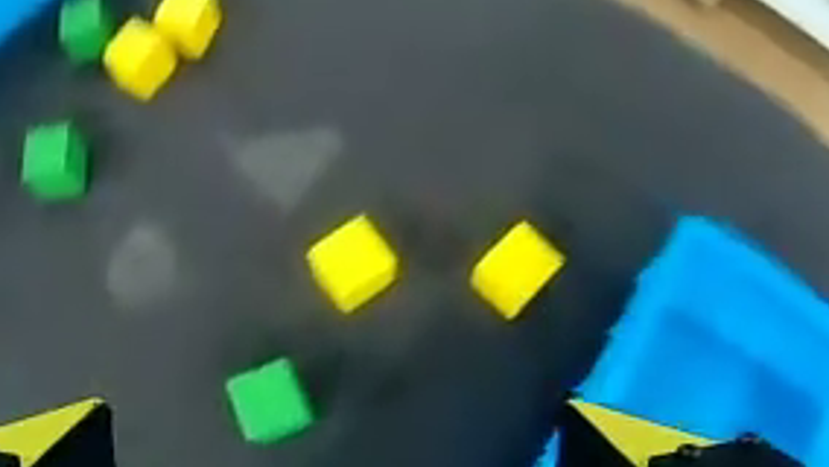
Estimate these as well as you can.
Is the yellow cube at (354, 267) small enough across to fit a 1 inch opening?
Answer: no
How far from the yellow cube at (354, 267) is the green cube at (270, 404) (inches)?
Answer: 3
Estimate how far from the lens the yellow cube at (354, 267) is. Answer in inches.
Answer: 11
